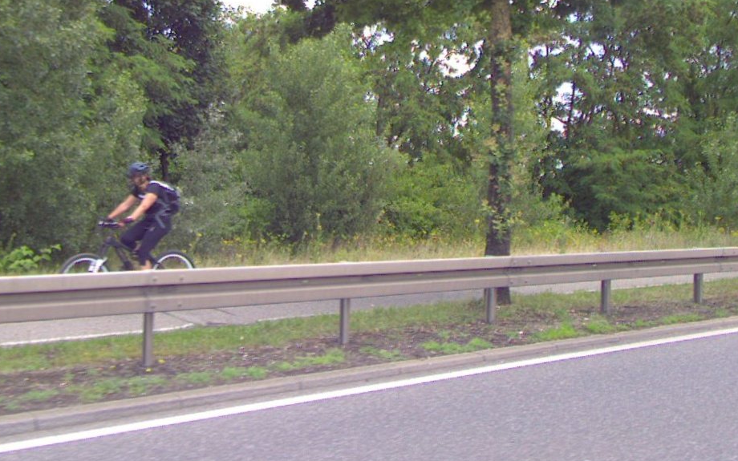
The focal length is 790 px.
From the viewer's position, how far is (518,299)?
32.9 ft

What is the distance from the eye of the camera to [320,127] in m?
17.4

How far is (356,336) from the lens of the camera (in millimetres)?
7529

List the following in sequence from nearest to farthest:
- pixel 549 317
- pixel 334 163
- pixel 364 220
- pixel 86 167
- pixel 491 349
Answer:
1. pixel 491 349
2. pixel 549 317
3. pixel 86 167
4. pixel 334 163
5. pixel 364 220

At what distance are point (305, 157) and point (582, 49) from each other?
19142 mm

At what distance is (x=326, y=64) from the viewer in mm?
17116

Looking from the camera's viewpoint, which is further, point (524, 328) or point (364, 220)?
point (364, 220)

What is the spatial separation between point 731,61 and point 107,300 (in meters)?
37.1

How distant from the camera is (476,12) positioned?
10416mm

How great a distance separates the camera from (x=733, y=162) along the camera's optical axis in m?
25.6

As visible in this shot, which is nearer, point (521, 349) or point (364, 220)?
point (521, 349)

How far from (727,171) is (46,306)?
24.0m

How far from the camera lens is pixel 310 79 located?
17.2m

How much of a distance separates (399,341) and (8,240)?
317 inches

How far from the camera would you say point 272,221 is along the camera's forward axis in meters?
18.7

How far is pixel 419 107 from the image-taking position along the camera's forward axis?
2682 cm

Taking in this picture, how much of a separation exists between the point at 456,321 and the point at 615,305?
259 cm

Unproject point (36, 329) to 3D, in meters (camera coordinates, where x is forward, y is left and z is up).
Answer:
(7.43, 3.26, -0.95)

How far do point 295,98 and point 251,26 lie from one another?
505 inches

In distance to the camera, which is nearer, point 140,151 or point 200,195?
point 200,195

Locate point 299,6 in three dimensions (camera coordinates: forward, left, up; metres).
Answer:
(10.75, 0.96, 2.98)

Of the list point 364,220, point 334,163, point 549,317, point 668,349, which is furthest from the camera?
point 364,220

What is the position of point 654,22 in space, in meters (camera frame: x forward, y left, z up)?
(30.27, -10.23, 7.30)
